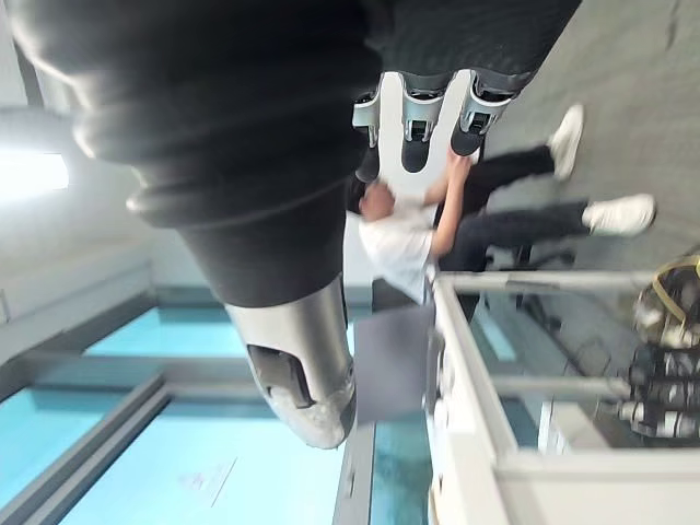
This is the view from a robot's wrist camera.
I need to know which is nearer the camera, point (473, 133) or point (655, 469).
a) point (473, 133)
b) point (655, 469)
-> a
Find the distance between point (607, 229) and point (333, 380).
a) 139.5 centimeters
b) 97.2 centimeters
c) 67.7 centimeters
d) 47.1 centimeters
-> a
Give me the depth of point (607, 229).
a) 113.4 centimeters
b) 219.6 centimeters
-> a
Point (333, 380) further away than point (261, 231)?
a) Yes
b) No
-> a
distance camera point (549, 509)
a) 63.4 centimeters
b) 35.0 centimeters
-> b
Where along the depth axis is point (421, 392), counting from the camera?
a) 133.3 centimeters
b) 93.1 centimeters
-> b
